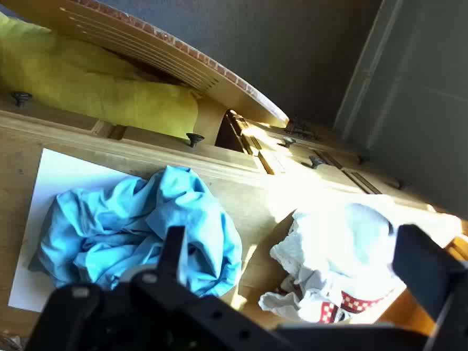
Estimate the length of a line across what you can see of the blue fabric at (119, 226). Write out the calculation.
Actual size ≈ 25.4 cm
Opposite edges: (44, 222), (238, 234)
Apparent size = √((238 - 44)² + (234 - 222)²) = 194 px
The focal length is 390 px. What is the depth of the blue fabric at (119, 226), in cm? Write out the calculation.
Depth = focal length · actual size / apparent size = 390 · 25.4 / 194 = 51.1 cm
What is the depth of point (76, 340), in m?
0.09
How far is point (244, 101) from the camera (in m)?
0.54
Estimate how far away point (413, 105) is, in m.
0.98
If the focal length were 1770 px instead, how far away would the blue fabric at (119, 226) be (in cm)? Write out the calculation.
Depth = focal length · actual size / apparent size = 1770 · 25.4 / 194 = 231.7 cm
